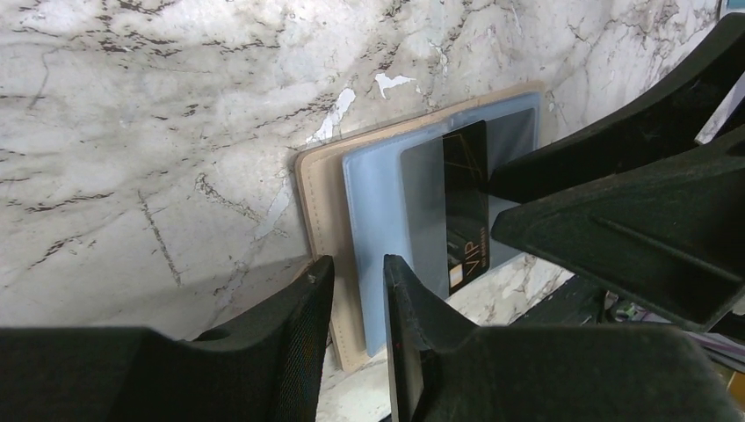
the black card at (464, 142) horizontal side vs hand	right
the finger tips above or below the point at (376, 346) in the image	above
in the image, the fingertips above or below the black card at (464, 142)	below
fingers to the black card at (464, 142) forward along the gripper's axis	0.059 m
